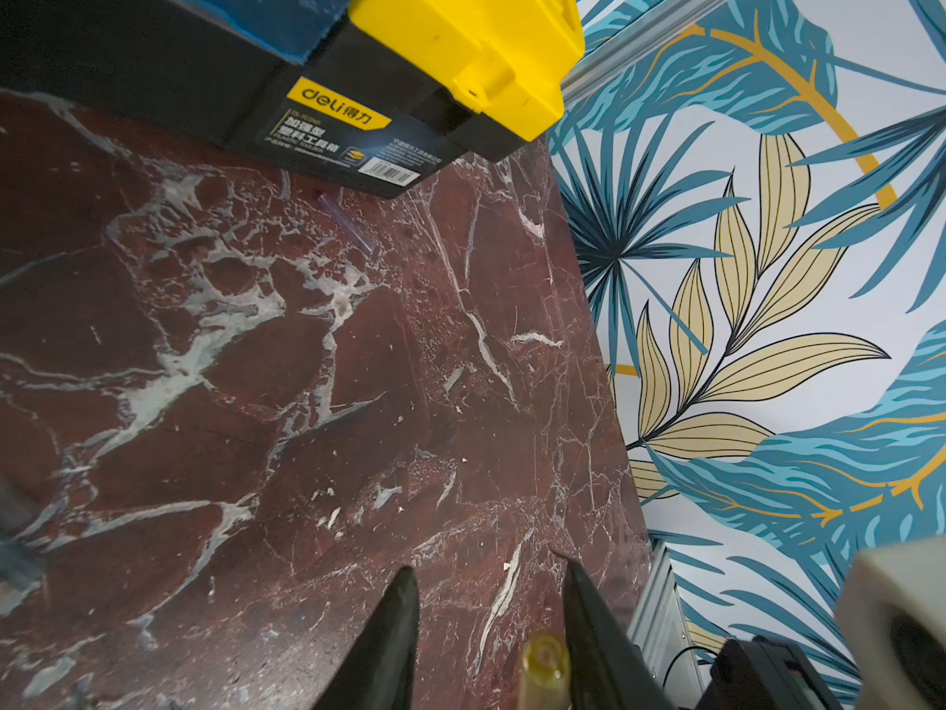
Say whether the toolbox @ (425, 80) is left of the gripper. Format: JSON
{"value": true}

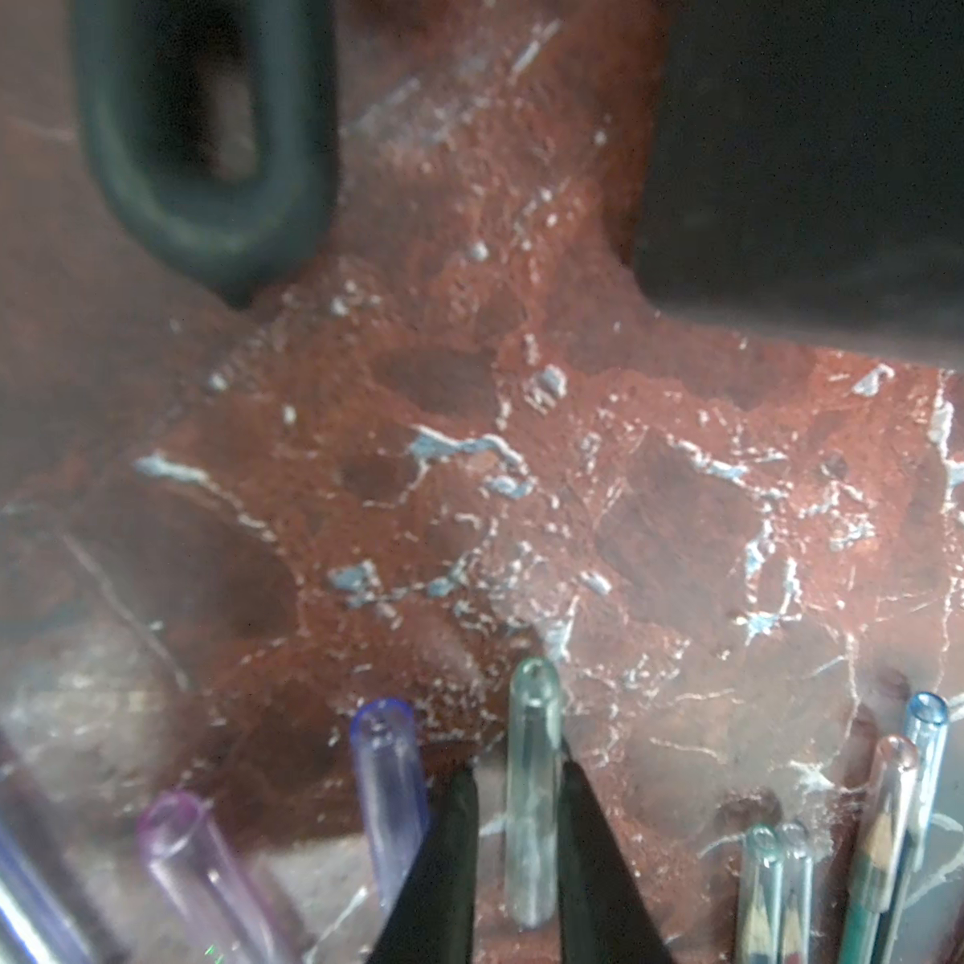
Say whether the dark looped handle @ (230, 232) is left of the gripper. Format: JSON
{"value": true}

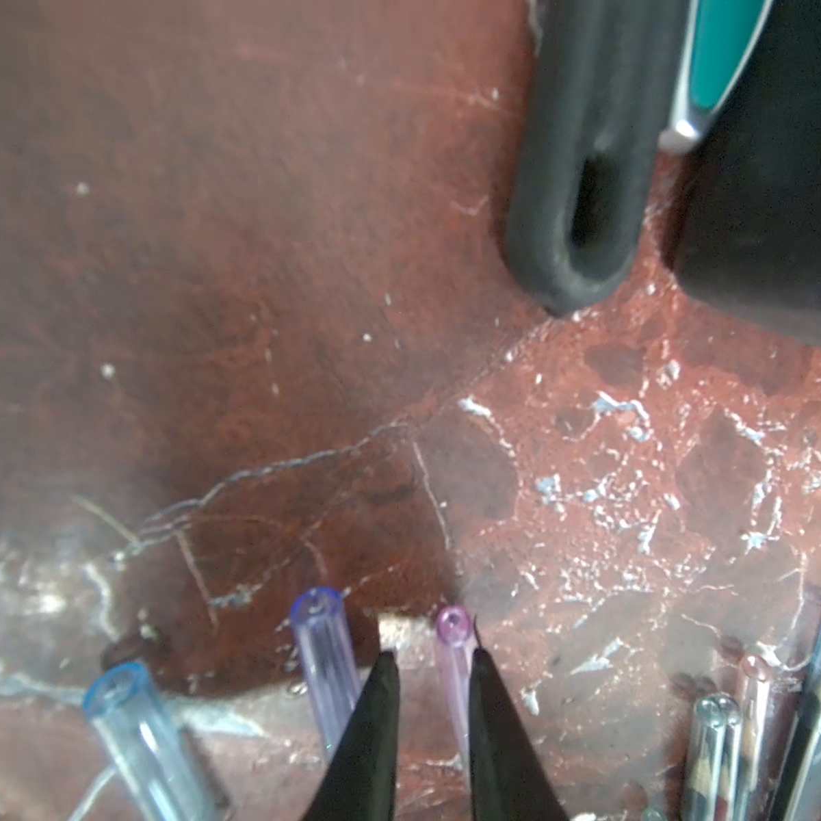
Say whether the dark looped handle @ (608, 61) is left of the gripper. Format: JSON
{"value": false}

